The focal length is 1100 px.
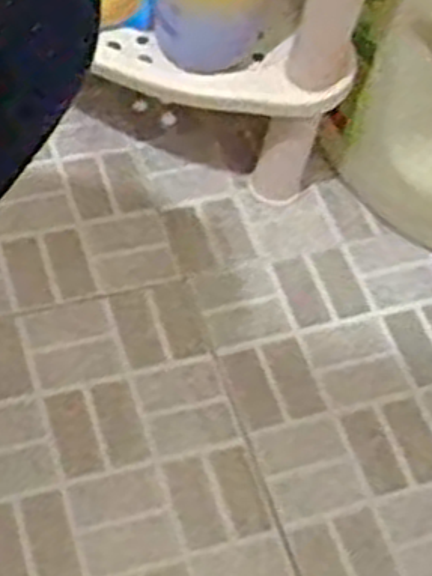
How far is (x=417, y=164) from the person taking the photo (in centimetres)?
60.9

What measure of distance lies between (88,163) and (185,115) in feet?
0.224

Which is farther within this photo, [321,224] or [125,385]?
[321,224]

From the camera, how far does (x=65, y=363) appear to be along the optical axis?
0.595 m

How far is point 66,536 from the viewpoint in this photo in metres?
0.552

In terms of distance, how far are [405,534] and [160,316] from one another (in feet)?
0.548

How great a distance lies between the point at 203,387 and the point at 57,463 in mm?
89

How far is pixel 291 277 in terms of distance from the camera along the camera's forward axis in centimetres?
64.3

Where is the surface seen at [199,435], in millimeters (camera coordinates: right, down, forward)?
(-9, 76, 589)

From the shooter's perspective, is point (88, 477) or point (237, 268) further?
point (237, 268)

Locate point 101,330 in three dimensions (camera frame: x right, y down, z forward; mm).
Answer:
(-63, 23, 609)

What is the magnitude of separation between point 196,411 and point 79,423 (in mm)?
62

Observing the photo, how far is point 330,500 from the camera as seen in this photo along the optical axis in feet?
1.894

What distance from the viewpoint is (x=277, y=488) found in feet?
1.902

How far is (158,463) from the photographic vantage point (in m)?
0.575

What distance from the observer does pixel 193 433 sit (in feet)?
1.931

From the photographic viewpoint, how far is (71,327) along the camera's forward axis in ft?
1.994

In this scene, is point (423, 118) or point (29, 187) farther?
point (29, 187)

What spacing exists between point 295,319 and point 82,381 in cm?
12.6

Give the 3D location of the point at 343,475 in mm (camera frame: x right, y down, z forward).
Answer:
(64, 94, 586)

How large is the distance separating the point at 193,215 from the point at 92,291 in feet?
0.264
